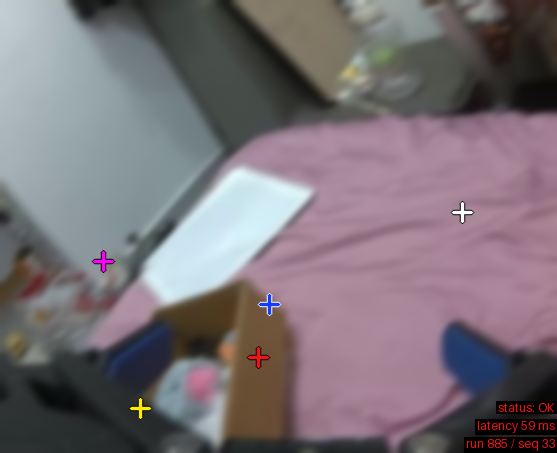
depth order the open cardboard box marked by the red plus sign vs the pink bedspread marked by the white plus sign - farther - the pink bedspread
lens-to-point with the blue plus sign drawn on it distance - 44.9 centimetres
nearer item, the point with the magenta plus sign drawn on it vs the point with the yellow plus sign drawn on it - the point with the yellow plus sign drawn on it
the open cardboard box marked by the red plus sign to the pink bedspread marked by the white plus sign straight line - 29.5 centimetres
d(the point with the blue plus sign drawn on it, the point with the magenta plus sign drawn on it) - 122.9 centimetres
